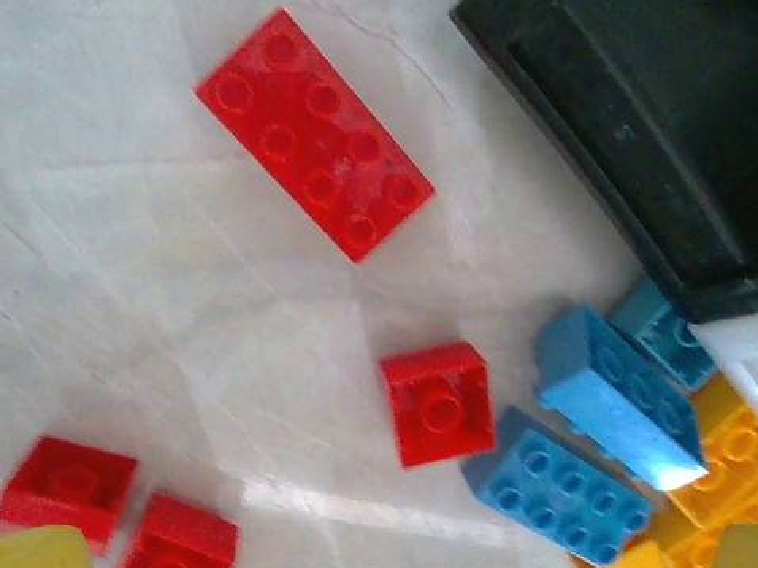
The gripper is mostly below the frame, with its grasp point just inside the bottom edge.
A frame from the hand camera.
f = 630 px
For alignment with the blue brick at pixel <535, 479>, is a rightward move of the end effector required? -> Yes.
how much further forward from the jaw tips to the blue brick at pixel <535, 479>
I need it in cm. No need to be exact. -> Roughly 10 centimeters.
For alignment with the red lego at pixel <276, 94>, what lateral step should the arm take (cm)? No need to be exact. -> Left 3 centimeters.
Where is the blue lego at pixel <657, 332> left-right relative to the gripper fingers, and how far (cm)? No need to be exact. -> Right 8 centimeters.
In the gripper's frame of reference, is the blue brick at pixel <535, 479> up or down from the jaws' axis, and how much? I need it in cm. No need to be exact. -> Down 7 centimeters.
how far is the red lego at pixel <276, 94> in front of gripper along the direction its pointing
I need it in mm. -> Roughly 105 millimeters.
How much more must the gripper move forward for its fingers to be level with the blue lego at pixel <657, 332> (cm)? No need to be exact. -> Roughly 11 centimeters.
